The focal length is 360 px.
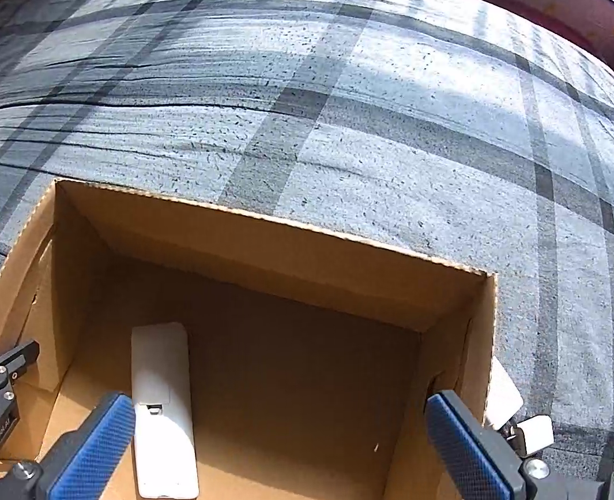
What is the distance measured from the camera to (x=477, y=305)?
0.183 metres

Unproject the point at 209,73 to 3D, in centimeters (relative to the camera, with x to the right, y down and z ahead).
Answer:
(-13.0, -25.0, 44.1)

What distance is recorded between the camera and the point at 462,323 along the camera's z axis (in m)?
0.198

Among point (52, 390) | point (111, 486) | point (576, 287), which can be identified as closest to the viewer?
point (111, 486)

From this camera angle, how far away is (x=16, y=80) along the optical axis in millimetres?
492

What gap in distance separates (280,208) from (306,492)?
0.241 metres

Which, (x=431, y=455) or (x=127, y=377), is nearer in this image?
(x=431, y=455)

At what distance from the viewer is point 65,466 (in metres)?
0.058

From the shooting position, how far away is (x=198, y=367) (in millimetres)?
254

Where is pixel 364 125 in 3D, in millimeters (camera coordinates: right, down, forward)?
(65, -142, 384)

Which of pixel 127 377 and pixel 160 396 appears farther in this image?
pixel 127 377

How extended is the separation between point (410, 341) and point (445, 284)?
0.295ft

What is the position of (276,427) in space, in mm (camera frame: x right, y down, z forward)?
(-21, 128, 234)

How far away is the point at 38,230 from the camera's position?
20.1 cm

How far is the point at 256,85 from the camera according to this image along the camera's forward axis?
41.8cm

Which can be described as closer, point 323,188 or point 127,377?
point 127,377

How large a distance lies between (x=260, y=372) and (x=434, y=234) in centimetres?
19.9

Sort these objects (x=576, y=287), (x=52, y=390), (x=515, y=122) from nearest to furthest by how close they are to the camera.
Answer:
(x=52, y=390), (x=576, y=287), (x=515, y=122)

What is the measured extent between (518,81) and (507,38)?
6.09 inches

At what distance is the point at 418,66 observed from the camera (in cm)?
45.8

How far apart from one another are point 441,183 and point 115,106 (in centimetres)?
43.4

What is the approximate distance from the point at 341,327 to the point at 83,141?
0.397 meters

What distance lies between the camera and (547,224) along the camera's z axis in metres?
0.334
